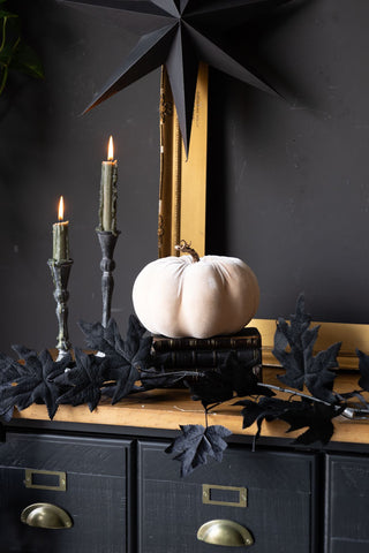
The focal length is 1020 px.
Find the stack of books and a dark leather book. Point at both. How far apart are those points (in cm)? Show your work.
Stack of books: pixel (208, 351), depth ≈ 170.1 cm
Dark leather book: pixel (210, 342), depth ≈ 170.3 cm
Gap in the image plane ≈ 1.6 cm
Depth gap = 170.3 - 170.1 = 0.2 cm
Distance = √(gap in the image plane² + depth gap²) = √(1.6² + 0.2²) = 1.6 cm
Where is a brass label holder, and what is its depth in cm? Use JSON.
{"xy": [223, 502], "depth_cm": 159.8}
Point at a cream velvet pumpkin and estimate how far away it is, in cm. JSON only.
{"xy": [195, 296], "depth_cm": 166.1}
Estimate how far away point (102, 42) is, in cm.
206.6
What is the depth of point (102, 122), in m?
2.08
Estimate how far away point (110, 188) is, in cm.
175.6
